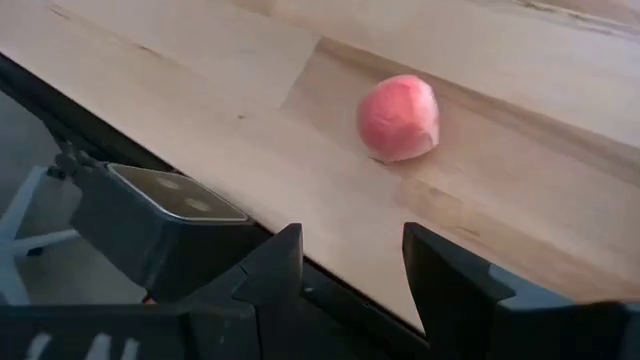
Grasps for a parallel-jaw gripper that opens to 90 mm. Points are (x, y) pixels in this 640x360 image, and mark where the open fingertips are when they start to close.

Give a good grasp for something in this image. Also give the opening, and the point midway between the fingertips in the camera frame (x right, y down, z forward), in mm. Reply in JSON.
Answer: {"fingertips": [[337, 150], [465, 111]], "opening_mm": 53, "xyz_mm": [30, -20, 132]}

